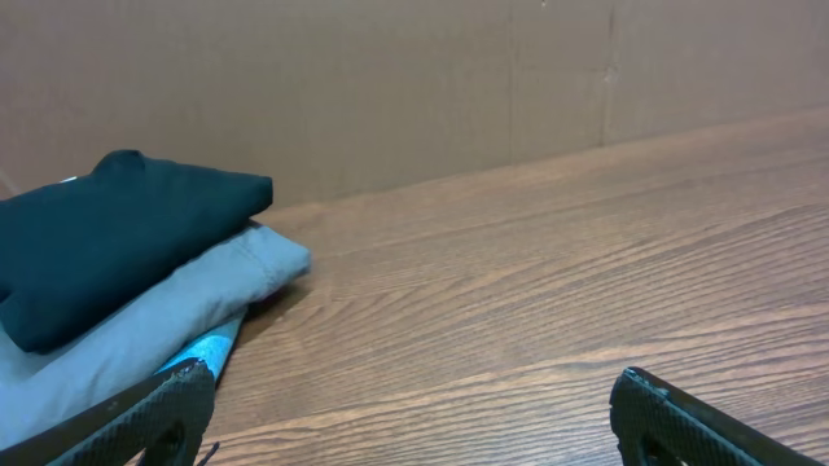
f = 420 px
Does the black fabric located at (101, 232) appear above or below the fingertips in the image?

In the image, the black fabric located at (101, 232) is above the fingertips.

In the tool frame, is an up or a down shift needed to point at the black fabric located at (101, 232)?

Shift down.

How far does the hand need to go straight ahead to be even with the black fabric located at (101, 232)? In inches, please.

Around 9.0 inches forward.

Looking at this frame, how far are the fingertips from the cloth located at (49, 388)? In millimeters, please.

That's about 308 millimeters.

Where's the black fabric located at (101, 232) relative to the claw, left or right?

Pretty sure it's left.

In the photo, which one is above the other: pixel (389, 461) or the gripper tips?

In the photo, the gripper tips are above pixel (389, 461).

